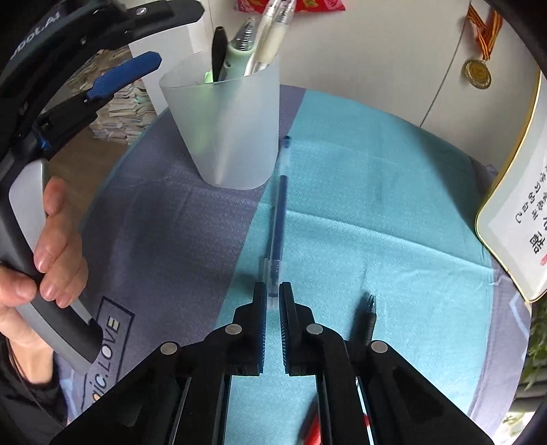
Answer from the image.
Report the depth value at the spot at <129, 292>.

About 13.4 centimeters.

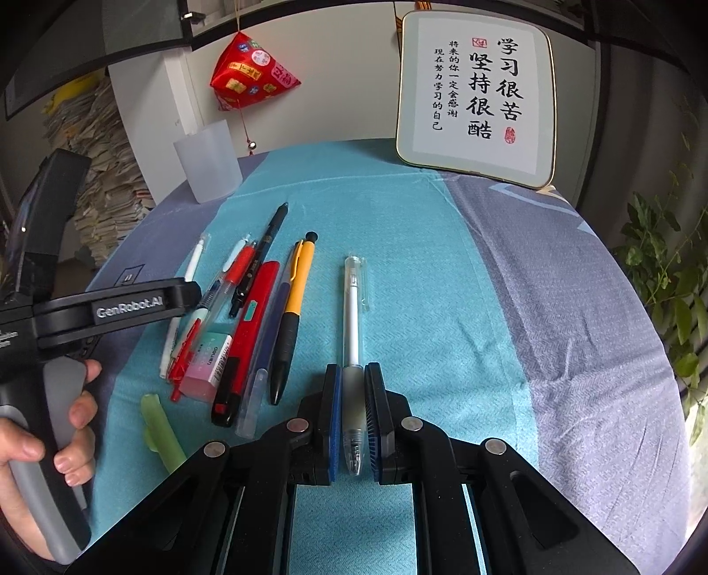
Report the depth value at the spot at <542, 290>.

About 14.9 centimeters.

